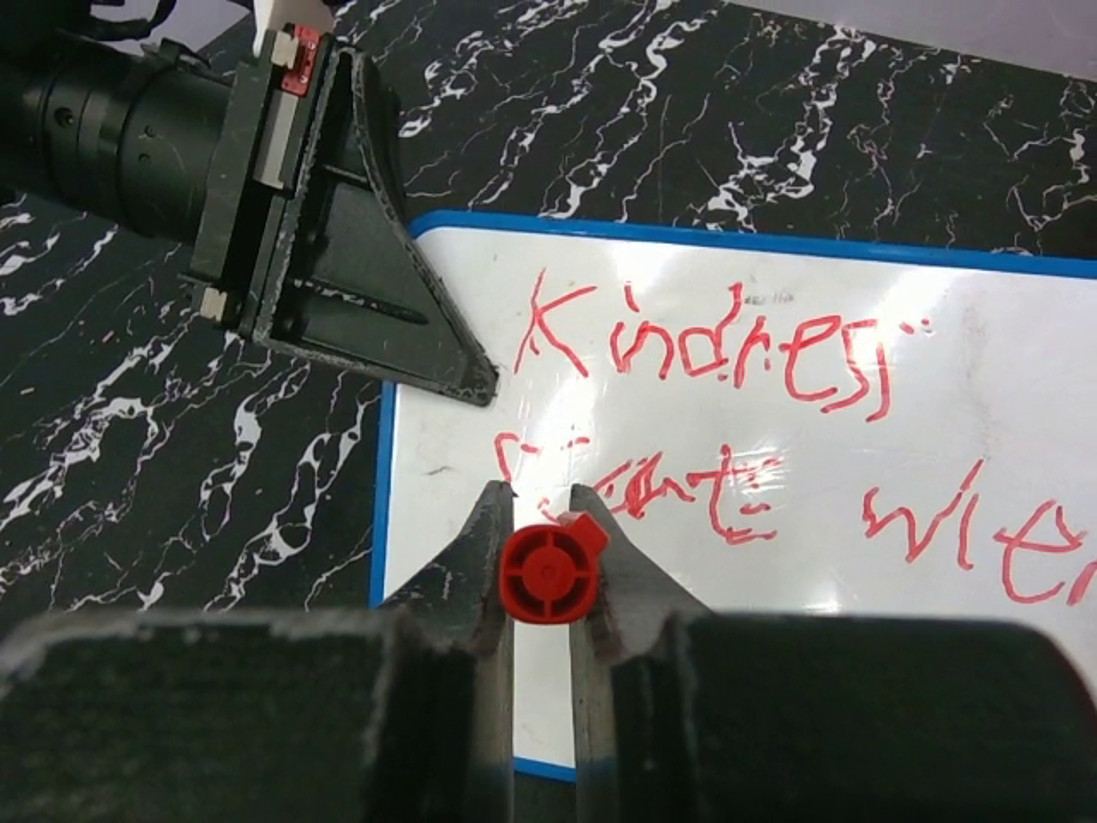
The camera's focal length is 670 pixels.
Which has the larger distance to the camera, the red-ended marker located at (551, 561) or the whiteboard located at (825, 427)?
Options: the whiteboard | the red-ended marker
the whiteboard
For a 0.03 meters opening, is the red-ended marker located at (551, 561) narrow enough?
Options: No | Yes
Yes
